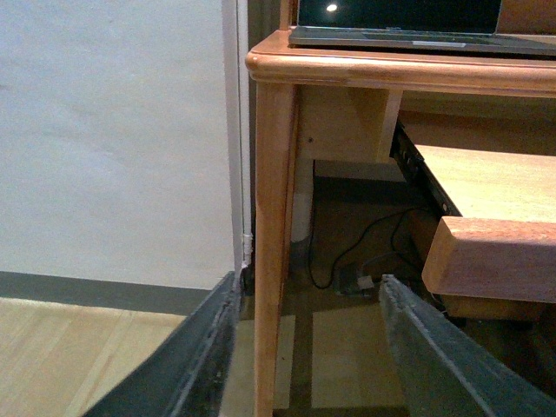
- the point at (47,17) distance to camera: 60.1 cm.
- estimated depth of the point at (468,342): 7.2 cm.
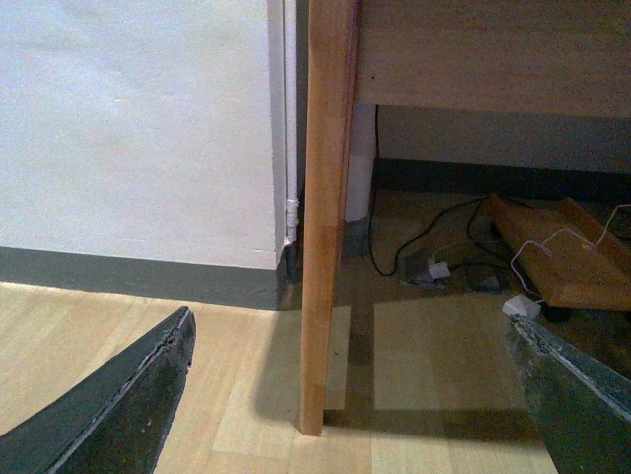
- the point at (359,384) distance to camera: 73.3 cm.
- estimated depth of the point at (332,101): 35.4 cm.
